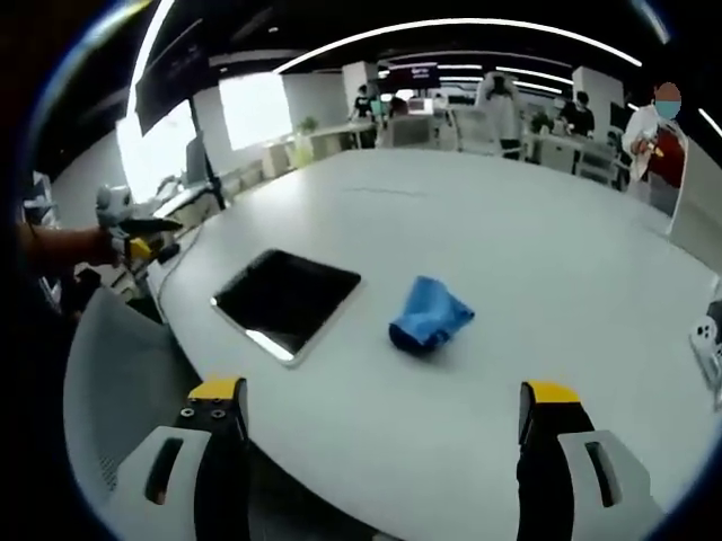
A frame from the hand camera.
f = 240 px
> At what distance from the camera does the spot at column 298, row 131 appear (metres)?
4.14
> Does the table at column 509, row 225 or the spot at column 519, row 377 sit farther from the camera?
table at column 509, row 225
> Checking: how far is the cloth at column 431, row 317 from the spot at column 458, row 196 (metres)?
0.42
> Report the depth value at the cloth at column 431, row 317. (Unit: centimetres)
22
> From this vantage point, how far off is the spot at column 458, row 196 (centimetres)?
54
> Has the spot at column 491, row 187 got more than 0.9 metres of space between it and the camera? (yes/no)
No
